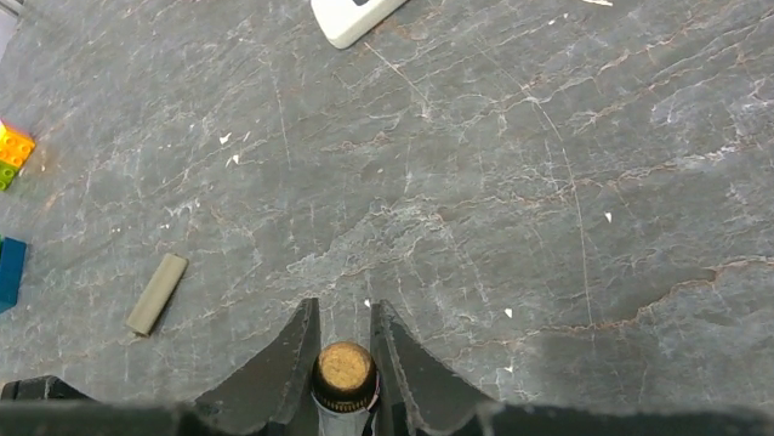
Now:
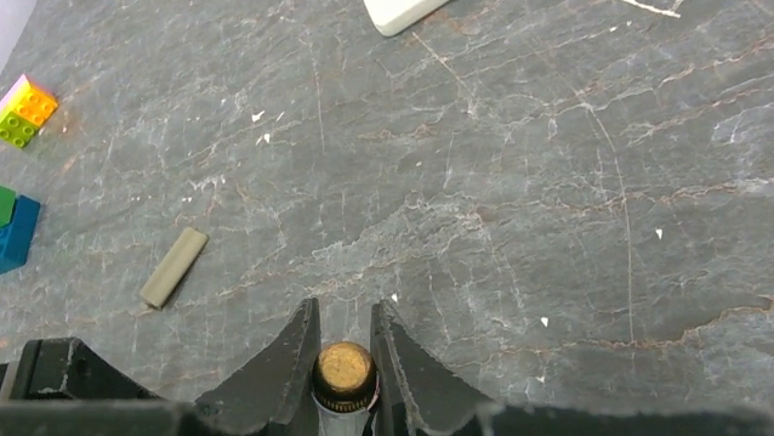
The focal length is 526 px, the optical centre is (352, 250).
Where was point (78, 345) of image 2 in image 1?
[53, 383]
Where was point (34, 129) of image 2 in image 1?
[14, 171]
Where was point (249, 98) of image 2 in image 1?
[216, 122]
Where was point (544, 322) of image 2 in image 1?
[508, 313]
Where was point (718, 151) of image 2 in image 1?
[657, 132]
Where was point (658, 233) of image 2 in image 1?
[607, 217]
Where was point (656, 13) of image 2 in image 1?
[590, 4]
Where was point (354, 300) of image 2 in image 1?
[330, 309]
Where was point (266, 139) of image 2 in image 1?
[235, 160]
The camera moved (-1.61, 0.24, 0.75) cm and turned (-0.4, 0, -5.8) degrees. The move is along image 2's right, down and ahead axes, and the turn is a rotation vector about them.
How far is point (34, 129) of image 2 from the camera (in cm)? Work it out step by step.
Match in image 1: (14, 171)
Lens distortion: small
Corrected for the turn = (14, 171) rotated by (0.4, 0, 5.8) degrees = (23, 133)
Disparity in x = 23 − 34 = -11 px
Pixels from centre = 23 − 352 = -329 px
Depth = (focal length × move right − pixels from centre × move ahead) / disparity = (526 × (-1.61) − (-329) × 0.75) / (-11) = (-846.86 − (-246.75)) / (-11) = -600.11 / (-11) = 54.6 cm
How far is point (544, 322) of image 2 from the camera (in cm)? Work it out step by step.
Match in image 1: (508, 313)
Lens distortion: small
Corrected for the turn = (508, 313) rotated by (0.4, 0, 5.8) degrees = (501, 325)
Disparity in x = 501 − 544 = -43 px
Pixels from centre = 501 − 352 = 149 px
Depth = (focal length × move right − pixels from centre × move ahead) / disparity = (526 × (-1.61) − 149 × 0.75) / (-43) = (-846.86 − 111.75) / (-43) = -958.61 / (-43) = 22.3 cm
